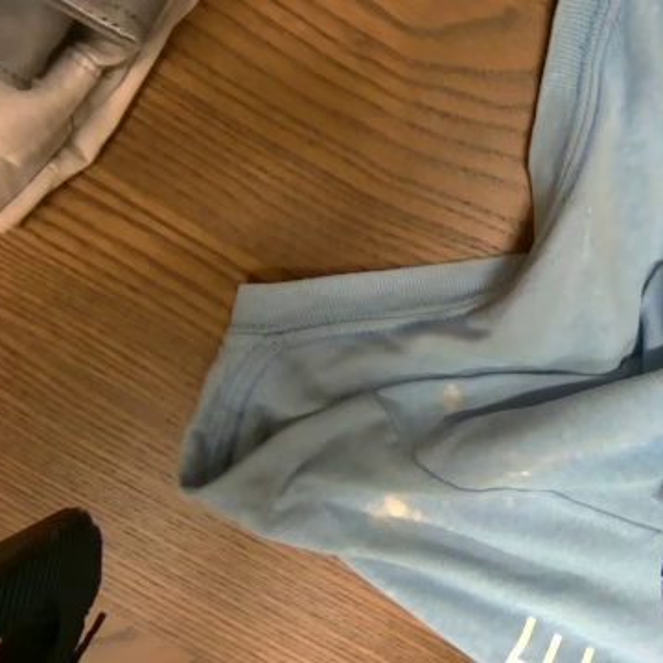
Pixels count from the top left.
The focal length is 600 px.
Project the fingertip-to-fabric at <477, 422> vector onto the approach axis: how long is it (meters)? 0.112 m
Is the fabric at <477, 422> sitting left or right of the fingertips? right
